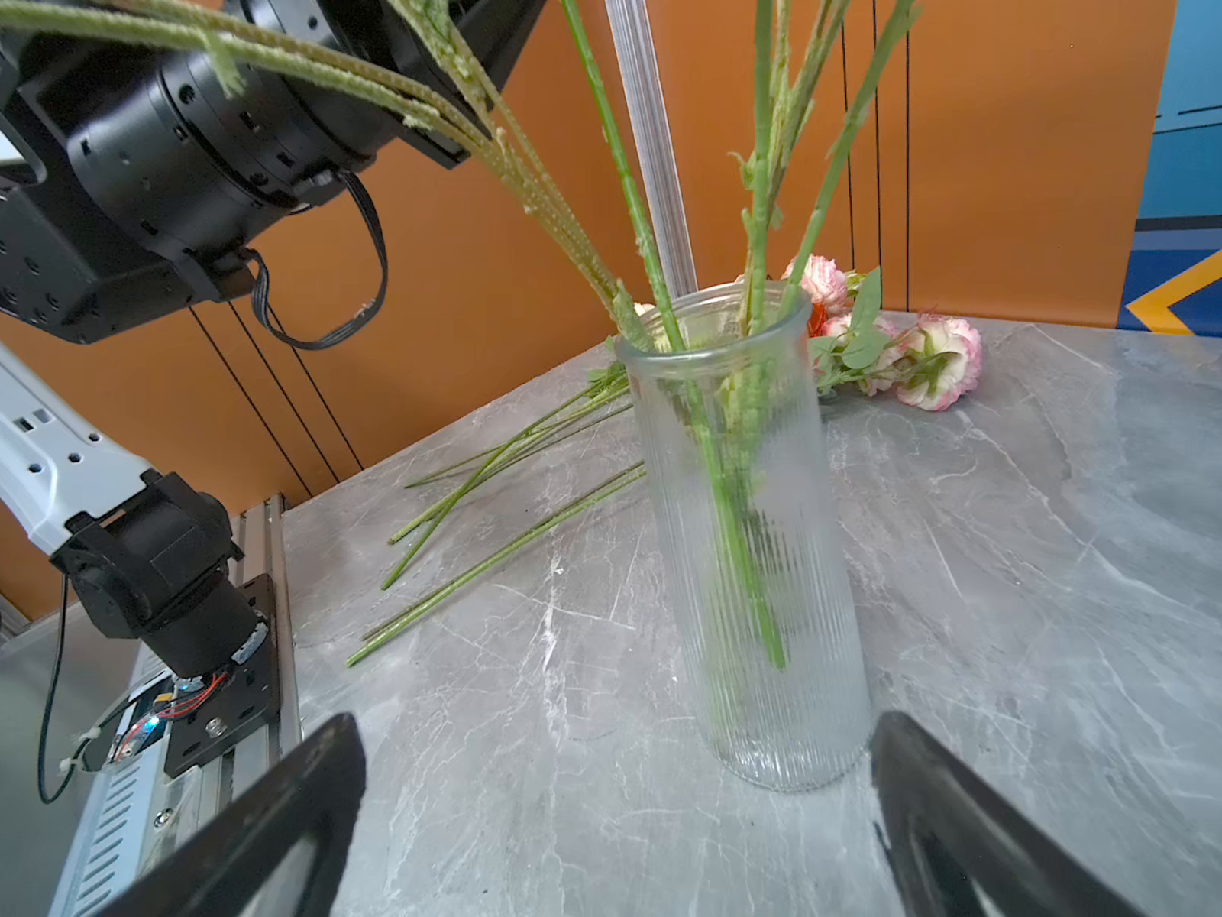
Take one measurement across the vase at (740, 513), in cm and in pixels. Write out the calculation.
Physical size ~ 20.8 cm
Edge pixels: (707, 289), (782, 789)
Size in pixels = sqrt((782 - 707)**2 + (789 - 289)**2) = 506 px
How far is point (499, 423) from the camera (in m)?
0.69
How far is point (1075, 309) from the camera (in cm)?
51.9
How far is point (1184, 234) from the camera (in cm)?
43.6
